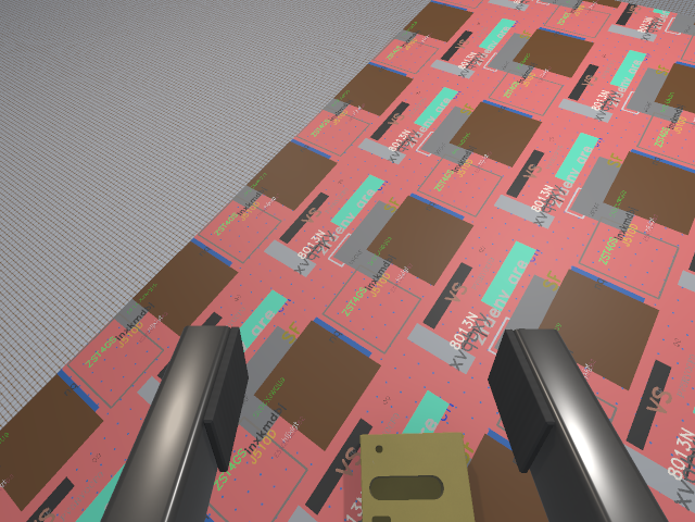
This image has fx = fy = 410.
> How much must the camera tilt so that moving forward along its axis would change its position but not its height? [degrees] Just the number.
59
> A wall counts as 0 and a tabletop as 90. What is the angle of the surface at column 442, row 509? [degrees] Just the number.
90
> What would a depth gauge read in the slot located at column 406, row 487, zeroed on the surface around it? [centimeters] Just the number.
2
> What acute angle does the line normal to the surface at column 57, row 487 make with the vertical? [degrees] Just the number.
0
